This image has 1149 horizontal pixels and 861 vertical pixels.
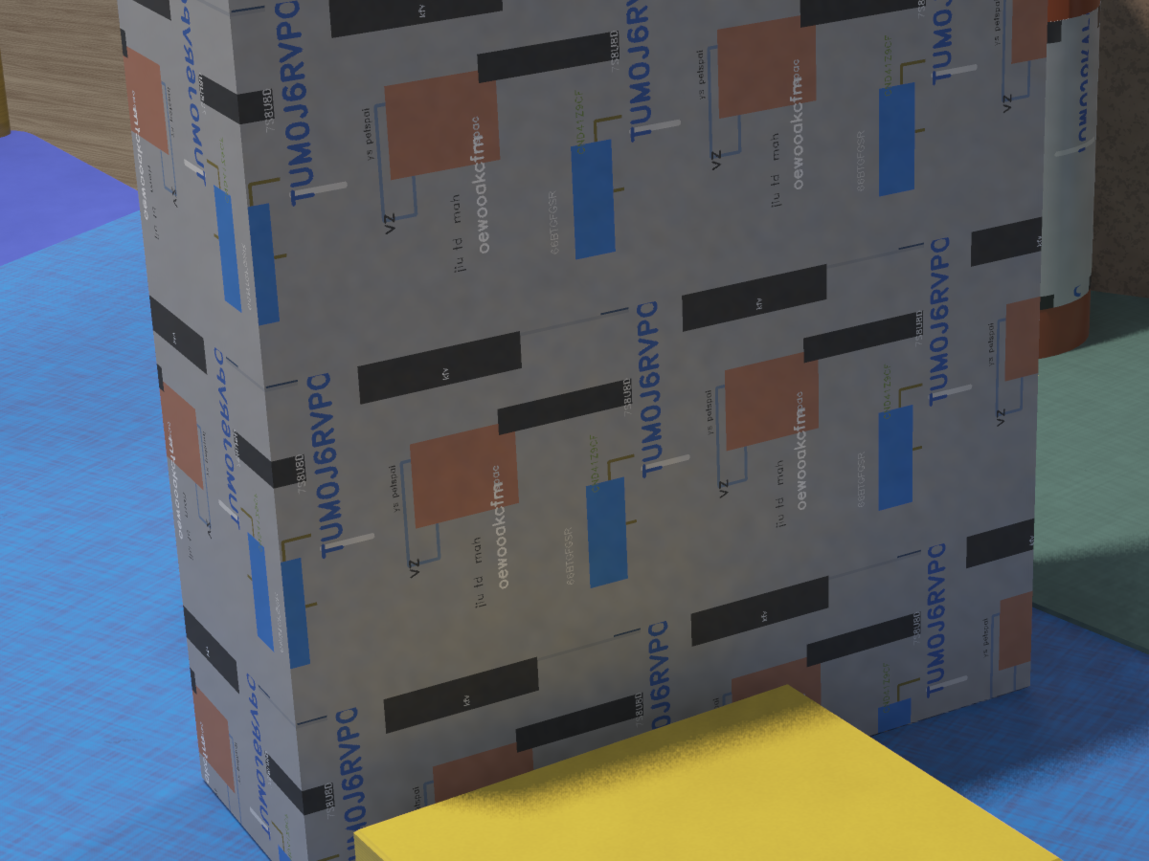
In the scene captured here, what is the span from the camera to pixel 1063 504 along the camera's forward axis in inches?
26.06

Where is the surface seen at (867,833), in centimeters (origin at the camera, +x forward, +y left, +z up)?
(46.9, -5.2, -7.2)

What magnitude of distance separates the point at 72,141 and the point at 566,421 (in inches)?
131.38

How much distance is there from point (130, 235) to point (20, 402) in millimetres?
158

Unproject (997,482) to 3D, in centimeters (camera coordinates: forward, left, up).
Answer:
(55.1, -8.9, -1.1)

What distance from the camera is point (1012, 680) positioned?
0.571 m

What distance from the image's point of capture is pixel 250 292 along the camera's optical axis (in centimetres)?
45.8

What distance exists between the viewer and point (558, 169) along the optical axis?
1.563ft

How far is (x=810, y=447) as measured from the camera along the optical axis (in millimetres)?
524

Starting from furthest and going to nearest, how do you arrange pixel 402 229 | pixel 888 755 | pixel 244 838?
pixel 244 838 > pixel 888 755 > pixel 402 229

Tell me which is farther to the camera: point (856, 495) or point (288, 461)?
point (856, 495)

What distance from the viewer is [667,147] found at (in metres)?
0.486

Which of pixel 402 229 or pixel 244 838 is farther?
pixel 244 838

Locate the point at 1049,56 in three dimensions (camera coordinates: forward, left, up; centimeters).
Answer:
(72.5, -13.1, 10.3)

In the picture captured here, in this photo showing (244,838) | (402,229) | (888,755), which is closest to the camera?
(402,229)

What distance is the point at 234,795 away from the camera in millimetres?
533

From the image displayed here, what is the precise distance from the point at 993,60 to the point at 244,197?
15.7cm

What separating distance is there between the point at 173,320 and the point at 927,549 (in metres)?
0.164

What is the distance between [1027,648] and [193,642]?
0.180 meters

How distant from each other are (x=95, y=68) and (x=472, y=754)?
12.279 ft

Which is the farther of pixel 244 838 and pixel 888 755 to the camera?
pixel 244 838

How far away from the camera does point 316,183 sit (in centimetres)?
45.4

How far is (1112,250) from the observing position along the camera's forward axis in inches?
31.61
